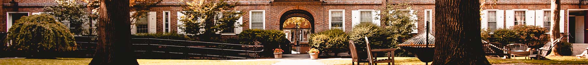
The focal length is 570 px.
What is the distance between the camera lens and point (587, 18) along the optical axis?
24.1 m

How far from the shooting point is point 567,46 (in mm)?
20688

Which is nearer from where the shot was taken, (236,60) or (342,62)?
(342,62)

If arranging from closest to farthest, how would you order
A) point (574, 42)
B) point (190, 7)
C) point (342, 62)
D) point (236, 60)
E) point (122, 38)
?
point (122, 38) → point (342, 62) → point (236, 60) → point (190, 7) → point (574, 42)

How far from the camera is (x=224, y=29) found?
19594mm

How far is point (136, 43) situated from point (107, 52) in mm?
8662

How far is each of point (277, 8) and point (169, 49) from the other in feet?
18.3

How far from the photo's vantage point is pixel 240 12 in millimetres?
19609

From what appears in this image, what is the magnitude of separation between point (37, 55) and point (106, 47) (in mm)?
6023

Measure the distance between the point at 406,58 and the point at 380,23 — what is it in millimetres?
5781

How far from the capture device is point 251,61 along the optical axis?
574 inches

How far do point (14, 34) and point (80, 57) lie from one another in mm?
2768

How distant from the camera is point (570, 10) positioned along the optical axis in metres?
23.2

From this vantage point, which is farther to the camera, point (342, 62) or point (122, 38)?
point (342, 62)

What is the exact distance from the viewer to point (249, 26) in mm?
21703

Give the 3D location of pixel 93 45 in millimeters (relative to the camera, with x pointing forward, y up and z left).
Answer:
(16984, -372, 5914)

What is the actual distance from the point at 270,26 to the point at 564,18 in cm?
1140

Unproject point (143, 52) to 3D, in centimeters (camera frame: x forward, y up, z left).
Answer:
(1597, -55, 417)

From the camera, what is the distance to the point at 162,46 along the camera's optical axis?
57.5 feet

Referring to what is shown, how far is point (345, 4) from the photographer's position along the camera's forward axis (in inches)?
854

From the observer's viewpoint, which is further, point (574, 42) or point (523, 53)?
point (574, 42)

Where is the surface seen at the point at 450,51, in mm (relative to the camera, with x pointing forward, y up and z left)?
(7055, -235, -1927)

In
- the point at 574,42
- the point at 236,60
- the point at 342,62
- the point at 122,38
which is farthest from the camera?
the point at 574,42
